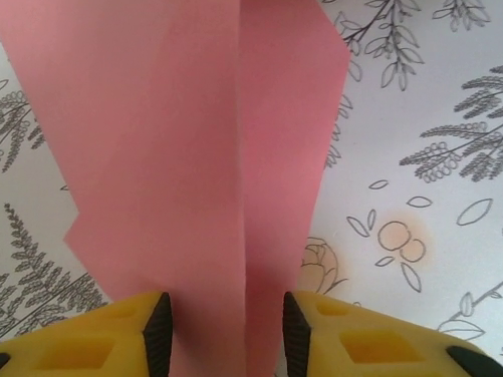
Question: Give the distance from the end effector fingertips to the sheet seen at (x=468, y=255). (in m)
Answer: It's 0.069 m.

